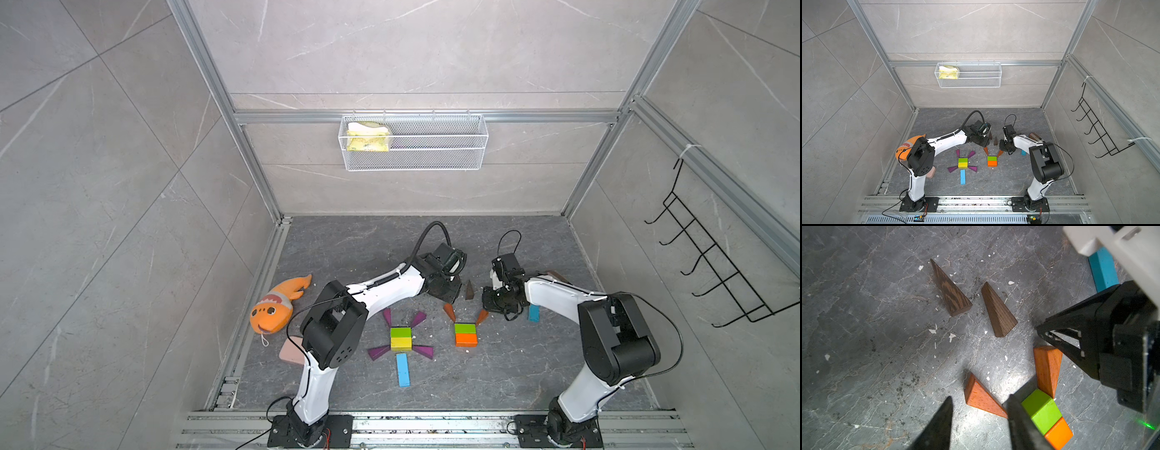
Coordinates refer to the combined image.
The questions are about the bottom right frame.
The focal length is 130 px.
Relative to the camera, point (843, 302) sits at a depth of 13.6 cm.
Relative to the camera, the green-and-orange block near (1042, 410) sits at a depth of 15.1 cm.
Relative to the camera, point (1064, 243) sits at a depth of 19.8 cm.
Relative to the camera, point (916, 253) sits at a depth of 15.3 cm.
